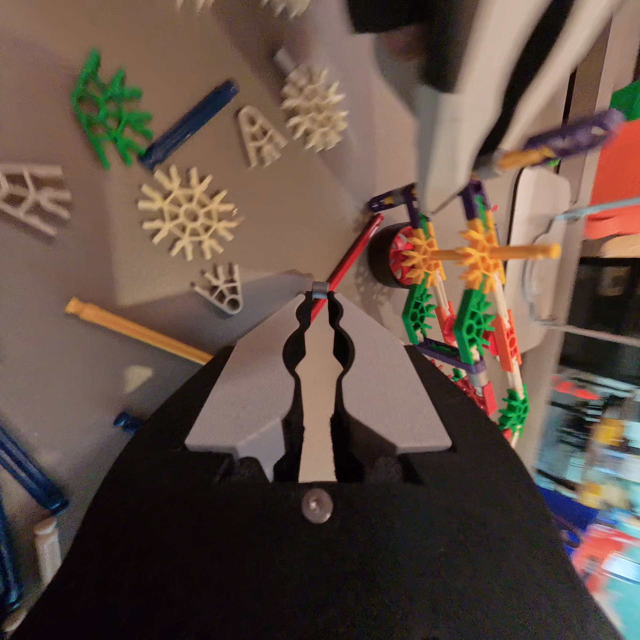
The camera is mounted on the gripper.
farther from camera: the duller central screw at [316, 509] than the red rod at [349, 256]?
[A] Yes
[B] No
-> B
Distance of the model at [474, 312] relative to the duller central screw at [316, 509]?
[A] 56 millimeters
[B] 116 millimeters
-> B
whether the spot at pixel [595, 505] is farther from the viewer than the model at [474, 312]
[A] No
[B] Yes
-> B
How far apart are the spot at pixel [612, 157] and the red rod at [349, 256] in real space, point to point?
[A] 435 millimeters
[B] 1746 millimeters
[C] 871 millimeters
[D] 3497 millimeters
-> B
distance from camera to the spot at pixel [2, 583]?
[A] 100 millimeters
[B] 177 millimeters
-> A
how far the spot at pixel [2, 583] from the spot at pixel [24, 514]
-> 24 millimeters
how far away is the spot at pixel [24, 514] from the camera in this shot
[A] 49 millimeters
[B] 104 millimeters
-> B
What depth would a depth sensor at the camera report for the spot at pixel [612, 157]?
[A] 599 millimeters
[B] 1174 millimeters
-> B
